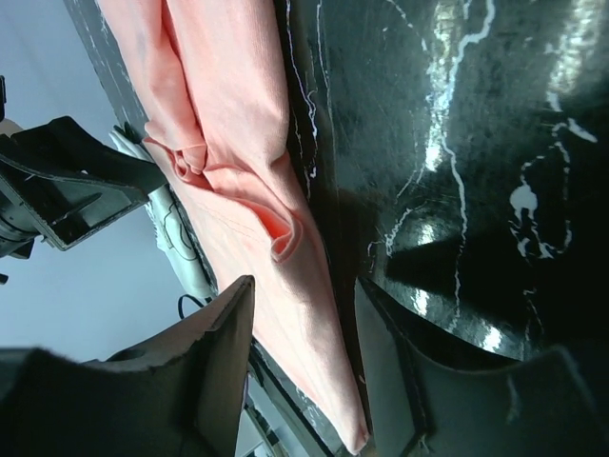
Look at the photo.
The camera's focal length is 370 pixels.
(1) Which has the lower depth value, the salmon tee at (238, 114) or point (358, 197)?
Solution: point (358, 197)
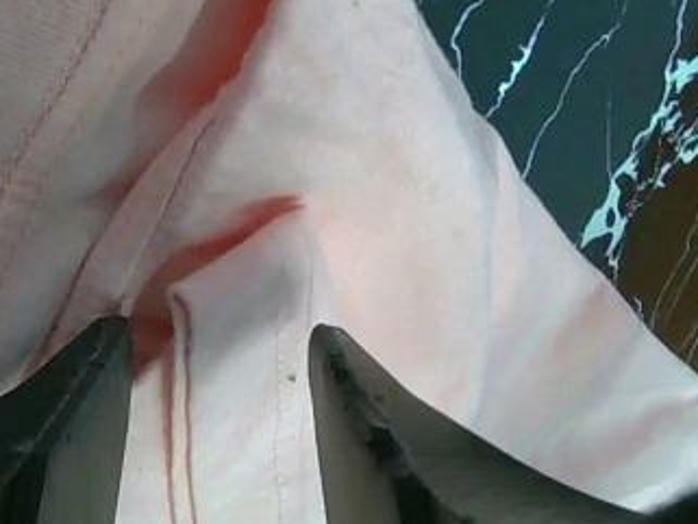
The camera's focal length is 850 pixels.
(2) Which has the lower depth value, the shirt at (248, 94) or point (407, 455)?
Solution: point (407, 455)
